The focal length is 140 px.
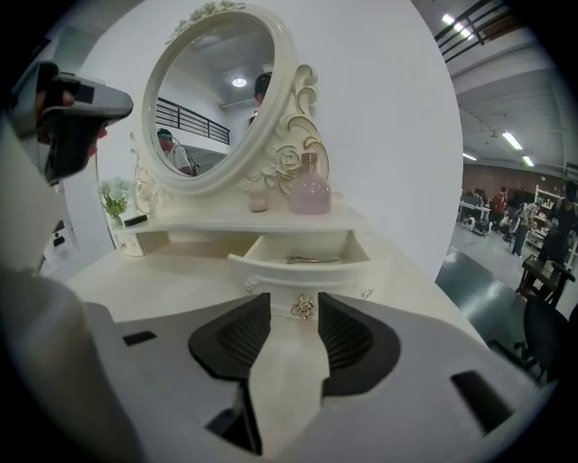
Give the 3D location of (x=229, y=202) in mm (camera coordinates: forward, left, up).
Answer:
(324, 154, 67)

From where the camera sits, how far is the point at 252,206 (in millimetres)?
274

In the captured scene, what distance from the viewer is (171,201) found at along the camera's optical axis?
1.111ft

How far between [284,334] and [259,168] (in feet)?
1.011

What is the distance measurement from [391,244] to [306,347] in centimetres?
32.1

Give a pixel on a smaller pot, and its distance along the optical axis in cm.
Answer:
[258,199], 27.4 cm

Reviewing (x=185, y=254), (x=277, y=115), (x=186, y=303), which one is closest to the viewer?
(x=186, y=303)

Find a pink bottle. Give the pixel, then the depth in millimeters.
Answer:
[311, 190], 227 millimeters

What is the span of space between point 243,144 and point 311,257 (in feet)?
0.922

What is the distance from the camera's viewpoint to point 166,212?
0.348 metres

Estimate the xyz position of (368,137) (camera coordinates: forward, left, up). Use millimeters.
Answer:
(261, -183, 215)

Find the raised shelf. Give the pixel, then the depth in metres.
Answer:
(271, 218), 0.226 metres

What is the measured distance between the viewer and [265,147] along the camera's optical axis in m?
0.270

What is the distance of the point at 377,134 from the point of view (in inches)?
10.13

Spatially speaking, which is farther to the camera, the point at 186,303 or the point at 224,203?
the point at 224,203

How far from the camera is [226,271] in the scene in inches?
9.67

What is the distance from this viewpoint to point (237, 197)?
0.318m

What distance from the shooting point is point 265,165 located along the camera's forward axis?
28.6 centimetres

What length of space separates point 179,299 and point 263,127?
0.364m

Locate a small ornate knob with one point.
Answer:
(302, 305)

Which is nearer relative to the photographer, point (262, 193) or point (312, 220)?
point (312, 220)
